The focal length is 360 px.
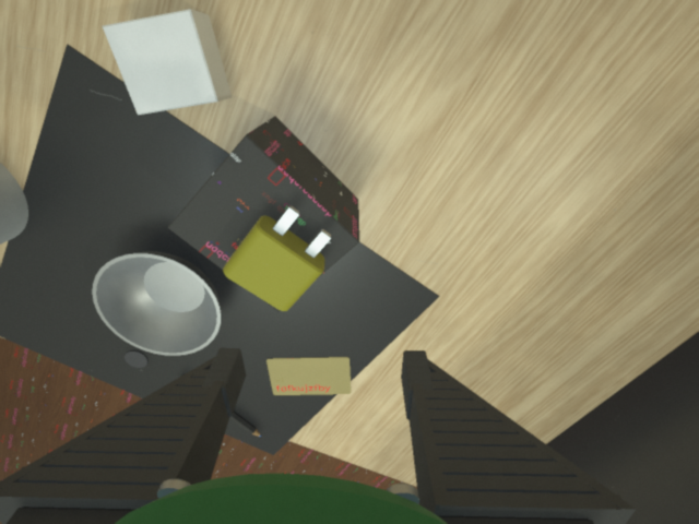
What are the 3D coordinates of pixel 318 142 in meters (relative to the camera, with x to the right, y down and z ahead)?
(-0.023, -0.089, 0.268)

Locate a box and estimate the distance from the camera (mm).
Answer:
[268, 190], 202 mm

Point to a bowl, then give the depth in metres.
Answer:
[157, 302], 0.334 metres

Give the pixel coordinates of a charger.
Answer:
(276, 261)

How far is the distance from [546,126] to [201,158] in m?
0.26

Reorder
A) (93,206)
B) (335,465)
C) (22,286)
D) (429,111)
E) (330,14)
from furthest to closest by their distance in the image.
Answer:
(335,465) → (22,286) → (93,206) → (429,111) → (330,14)

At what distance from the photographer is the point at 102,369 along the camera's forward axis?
38.3 cm

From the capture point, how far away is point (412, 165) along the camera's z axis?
0.28 meters

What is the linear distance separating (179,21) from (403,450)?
47.1cm

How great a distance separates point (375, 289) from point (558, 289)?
0.17 meters

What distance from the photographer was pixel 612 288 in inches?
12.84

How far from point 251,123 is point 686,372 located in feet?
1.65

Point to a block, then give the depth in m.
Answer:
[169,60], 0.215 m

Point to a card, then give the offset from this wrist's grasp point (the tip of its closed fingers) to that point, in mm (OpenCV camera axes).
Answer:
(309,376), offset (-34, 91, 274)

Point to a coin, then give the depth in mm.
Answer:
(135, 358), 371 mm

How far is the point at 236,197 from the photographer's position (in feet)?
0.67

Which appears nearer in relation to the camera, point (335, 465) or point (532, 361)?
point (532, 361)

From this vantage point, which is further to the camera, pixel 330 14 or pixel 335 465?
pixel 335 465

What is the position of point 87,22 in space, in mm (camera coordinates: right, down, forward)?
(-170, -156, 233)

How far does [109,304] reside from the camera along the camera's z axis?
0.31m

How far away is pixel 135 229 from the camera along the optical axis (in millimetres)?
303

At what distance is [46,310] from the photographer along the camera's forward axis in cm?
34.5

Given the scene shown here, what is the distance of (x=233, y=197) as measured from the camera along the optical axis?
20.4 cm
